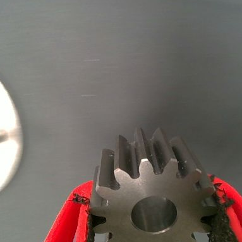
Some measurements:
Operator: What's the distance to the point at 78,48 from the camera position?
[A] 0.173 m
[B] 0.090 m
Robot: [A] 0.173 m
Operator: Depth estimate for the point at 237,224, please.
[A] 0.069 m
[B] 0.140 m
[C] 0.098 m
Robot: [A] 0.069 m
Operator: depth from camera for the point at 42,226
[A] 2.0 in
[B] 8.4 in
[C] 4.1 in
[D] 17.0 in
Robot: [B] 8.4 in
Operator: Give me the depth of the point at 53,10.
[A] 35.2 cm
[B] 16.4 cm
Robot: [B] 16.4 cm
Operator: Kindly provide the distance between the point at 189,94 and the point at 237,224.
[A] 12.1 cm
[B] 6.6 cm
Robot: [A] 12.1 cm
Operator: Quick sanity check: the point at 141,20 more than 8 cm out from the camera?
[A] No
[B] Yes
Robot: [B] Yes
